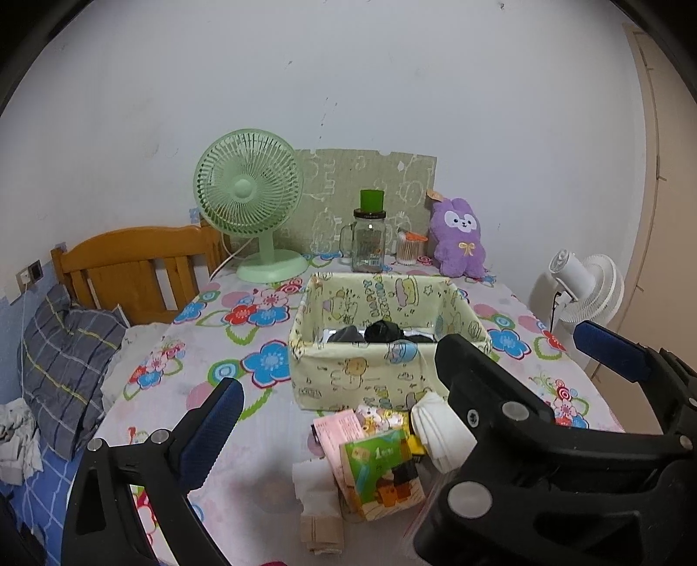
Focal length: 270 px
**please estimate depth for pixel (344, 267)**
24.8 in

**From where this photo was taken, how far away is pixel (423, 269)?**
24.7 in

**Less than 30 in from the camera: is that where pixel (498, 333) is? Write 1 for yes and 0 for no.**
1

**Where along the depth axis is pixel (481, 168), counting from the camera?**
23.8 in

